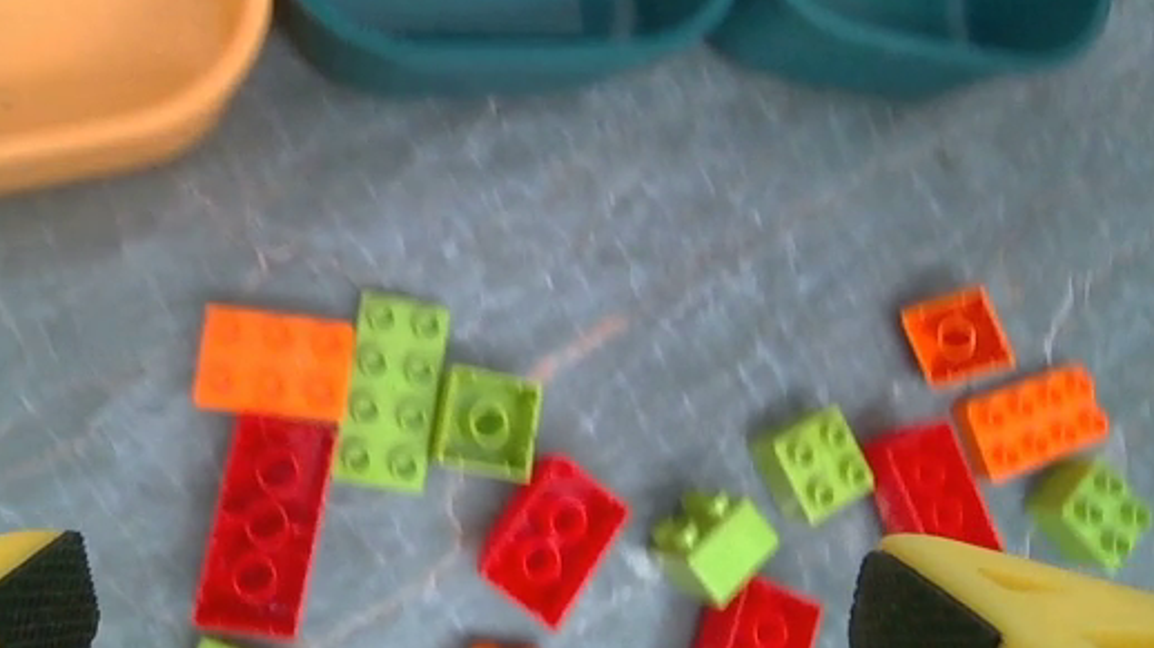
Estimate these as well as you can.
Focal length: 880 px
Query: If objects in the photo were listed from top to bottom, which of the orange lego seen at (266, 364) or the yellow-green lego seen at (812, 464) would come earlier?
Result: the orange lego
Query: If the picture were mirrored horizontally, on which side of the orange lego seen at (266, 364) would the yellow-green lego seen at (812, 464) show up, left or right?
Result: left
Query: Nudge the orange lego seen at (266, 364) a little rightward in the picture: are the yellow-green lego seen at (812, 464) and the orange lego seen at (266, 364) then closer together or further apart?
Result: closer together
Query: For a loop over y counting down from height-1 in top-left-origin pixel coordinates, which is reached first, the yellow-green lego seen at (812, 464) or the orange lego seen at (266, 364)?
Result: the yellow-green lego
